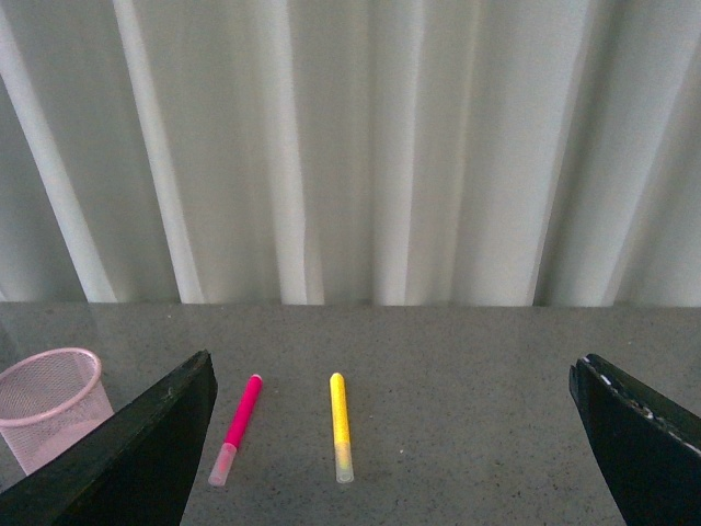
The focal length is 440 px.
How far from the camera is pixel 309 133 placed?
0.527 m

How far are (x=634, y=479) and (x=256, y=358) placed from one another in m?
0.500

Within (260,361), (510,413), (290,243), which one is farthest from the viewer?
(290,243)

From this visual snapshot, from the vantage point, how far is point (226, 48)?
507 mm

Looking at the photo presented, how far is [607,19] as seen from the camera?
47.2 centimetres

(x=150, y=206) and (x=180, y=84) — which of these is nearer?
(x=180, y=84)

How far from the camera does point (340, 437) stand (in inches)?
16.59

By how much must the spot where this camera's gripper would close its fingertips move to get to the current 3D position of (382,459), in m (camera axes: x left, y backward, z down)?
(-0.022, -0.309, 0.158)

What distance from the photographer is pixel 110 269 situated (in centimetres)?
63.4

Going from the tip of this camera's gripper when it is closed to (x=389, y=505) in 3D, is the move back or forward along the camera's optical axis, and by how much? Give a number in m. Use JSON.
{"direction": "forward", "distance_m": 0.267}

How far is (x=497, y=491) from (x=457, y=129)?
1.334 ft

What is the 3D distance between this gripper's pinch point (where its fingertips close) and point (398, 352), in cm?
45.9

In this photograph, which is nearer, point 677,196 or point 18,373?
point 18,373

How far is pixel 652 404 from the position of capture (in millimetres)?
77

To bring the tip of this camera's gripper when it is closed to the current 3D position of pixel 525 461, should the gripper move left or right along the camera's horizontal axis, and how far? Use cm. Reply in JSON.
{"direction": "right", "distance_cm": 15.5}

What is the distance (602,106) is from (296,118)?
1.209ft

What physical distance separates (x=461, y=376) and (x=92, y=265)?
529 mm

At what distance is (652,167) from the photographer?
519mm

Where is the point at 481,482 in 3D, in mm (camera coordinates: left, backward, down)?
(-116, -386, 191)

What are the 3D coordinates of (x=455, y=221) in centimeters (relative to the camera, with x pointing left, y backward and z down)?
(-14.6, -61.3, -6.5)

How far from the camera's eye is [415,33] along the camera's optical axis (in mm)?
466

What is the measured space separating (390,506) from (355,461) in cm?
5.4

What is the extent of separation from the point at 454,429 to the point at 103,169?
0.546m

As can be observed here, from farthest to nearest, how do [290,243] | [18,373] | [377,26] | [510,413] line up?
[290,243], [377,26], [510,413], [18,373]

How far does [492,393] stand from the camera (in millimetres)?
482

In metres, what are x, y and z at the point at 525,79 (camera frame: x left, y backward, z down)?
(-0.200, -0.497, -0.217)

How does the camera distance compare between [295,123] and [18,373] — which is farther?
[295,123]
